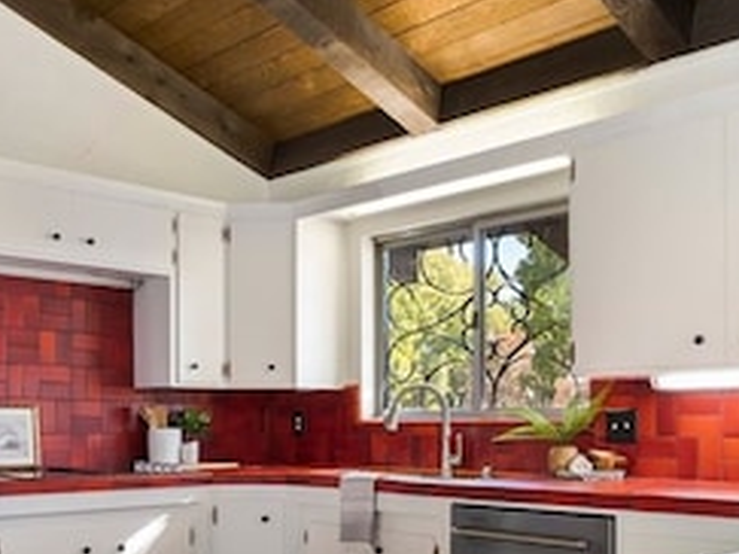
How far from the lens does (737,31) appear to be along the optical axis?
10.6 ft

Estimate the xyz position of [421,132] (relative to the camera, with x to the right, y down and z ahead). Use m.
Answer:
(0.20, -0.57, 4.01)

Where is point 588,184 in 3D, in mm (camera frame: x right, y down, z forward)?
(735, -293, 3325)

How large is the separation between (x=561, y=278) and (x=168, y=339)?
65.8 inches

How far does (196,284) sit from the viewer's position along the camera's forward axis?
4.10 meters

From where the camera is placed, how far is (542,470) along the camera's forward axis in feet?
12.0

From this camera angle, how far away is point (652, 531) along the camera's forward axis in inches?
105

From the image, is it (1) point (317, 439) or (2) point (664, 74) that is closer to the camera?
(2) point (664, 74)

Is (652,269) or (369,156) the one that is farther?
(369,156)

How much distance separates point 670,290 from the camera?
3.08m

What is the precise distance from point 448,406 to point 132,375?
4.76 feet

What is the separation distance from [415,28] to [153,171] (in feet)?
4.42

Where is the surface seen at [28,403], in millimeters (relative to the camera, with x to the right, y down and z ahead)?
(-1456, 539, 3776)

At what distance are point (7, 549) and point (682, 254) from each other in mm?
2475

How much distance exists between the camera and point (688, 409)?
10.9ft

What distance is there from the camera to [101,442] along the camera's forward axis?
13.1 ft

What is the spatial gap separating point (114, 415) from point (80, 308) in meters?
0.50

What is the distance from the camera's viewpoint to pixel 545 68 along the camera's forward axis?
3.68 meters

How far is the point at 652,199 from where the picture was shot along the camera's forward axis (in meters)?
3.16

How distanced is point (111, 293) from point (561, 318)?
198cm

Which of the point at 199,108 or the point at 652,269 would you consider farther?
the point at 199,108
